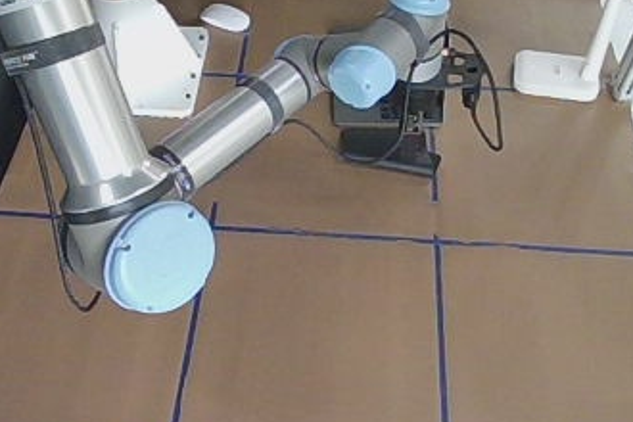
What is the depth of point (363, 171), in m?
1.331
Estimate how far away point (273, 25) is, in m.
1.575
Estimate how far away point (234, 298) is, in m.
1.174
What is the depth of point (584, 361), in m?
1.107
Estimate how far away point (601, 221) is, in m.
1.267
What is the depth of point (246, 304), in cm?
116.3
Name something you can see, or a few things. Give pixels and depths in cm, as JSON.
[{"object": "grey laptop", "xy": [415, 100], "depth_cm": 104.3}, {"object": "black mouse pad", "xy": [411, 152], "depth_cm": 109.9}, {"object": "white computer mouse", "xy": [225, 16], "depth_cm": 156.7}, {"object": "white desk lamp", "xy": [532, 71], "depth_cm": 145.5}]
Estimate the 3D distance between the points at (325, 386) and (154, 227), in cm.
49.6
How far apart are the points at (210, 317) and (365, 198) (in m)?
0.364
